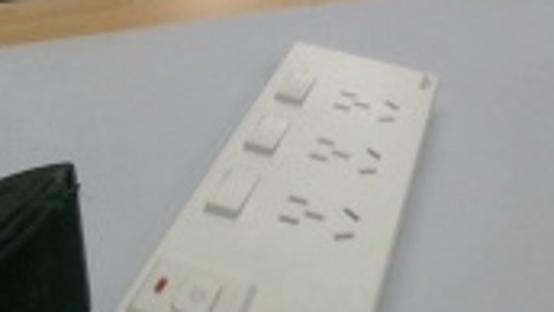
Which object, the power strip seen at (294, 210) or pixel (365, 85), has more distance to the camera?
Pixel (365, 85).

Pixel (27, 69) is how far from the power strip seen at (294, 210)?
19.7 centimetres.

How far does the camera sit from pixel (359, 85)?
37.0 centimetres.

In terms of distance from the camera, does pixel (475, 1) exceed pixel (326, 110)? (Y/N)
Y.

I want to know how far pixel (265, 152) is from the camera.
31.9 centimetres.

I want to know how far pixel (27, 69) is from the camera.
40.2 centimetres.

Quick one: depth of pixel (468, 72)?
44.1 centimetres.

